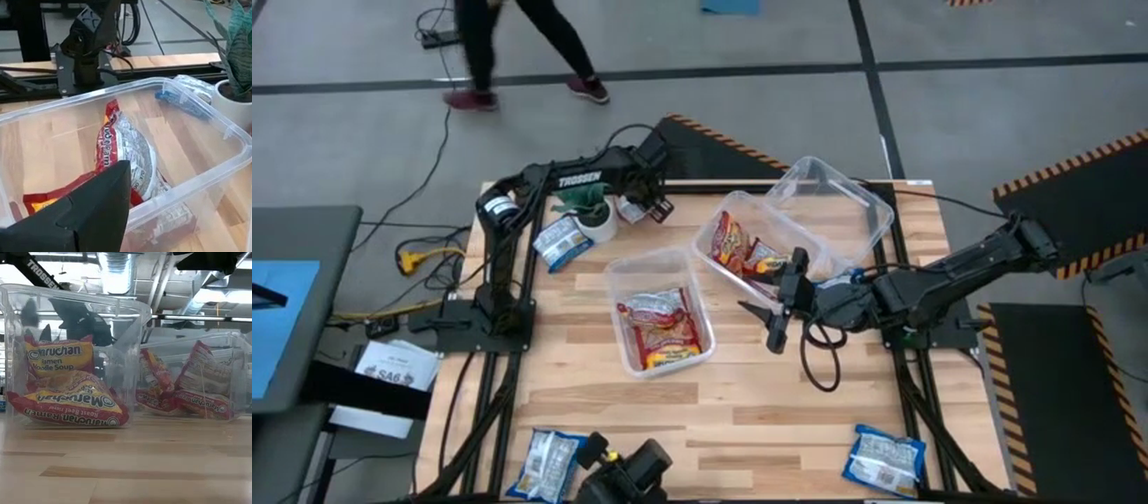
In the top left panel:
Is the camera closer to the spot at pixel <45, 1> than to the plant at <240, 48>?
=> No
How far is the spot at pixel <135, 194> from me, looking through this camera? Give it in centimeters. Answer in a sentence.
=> The spot at pixel <135, 194> lies at roughly 31.9 cm from the camera.
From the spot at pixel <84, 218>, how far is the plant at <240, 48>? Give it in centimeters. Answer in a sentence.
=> Going straight from the spot at pixel <84, 218> to the plant at <240, 48> covers 46.1 cm.
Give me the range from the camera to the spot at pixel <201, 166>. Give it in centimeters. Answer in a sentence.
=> The camera sees the spot at pixel <201, 166> at a depth of 47.2 cm.
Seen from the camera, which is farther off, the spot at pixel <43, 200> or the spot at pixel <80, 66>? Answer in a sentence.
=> Of the spot at pixel <43, 200> and the spot at pixel <80, 66>, the camera is farther from the spot at pixel <80, 66>.
